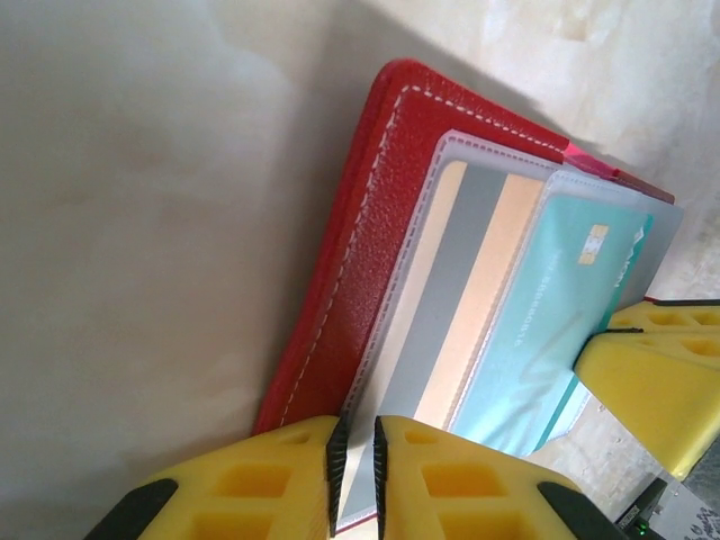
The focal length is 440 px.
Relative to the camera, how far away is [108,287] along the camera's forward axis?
5.8 centimetres

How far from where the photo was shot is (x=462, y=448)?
74 mm

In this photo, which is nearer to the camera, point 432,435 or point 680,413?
point 432,435

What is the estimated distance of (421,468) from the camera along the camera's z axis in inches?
2.69

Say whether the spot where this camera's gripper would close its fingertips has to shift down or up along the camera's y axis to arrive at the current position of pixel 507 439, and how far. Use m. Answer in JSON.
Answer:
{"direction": "down", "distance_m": 0.018}

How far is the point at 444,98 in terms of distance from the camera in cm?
6.7

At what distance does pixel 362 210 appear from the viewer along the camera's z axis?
67mm

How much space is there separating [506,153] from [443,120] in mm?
19

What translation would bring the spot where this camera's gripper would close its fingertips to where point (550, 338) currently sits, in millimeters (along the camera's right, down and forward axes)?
(56, -16, 33)

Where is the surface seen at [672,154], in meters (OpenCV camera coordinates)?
(0.118, -0.044, 0.162)

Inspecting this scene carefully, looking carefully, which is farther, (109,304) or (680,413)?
(680,413)

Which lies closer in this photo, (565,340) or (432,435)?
(432,435)

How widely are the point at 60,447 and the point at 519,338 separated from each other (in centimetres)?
10.0

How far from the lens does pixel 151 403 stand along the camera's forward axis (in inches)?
2.70

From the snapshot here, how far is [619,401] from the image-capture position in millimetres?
132

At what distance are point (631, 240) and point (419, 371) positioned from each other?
0.086 meters

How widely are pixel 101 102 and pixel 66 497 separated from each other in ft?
0.187

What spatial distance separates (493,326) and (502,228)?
2.6 cm

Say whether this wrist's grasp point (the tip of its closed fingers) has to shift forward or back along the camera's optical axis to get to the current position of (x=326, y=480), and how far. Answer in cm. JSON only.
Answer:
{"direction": "back", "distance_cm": 1.9}

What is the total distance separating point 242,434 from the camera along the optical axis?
8.2 centimetres

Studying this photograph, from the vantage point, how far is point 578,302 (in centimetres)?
12.7

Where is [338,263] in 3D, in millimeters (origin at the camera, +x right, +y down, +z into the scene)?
(-2, -2, 70)

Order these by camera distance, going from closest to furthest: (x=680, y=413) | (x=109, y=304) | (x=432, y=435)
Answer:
(x=109, y=304), (x=432, y=435), (x=680, y=413)

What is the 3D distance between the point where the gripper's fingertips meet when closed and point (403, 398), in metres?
0.013

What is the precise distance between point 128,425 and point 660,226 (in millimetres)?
164

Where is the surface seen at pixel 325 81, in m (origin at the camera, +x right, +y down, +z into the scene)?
(-0.004, -0.029, 0.066)

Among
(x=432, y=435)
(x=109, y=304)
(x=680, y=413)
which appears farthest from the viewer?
(x=680, y=413)
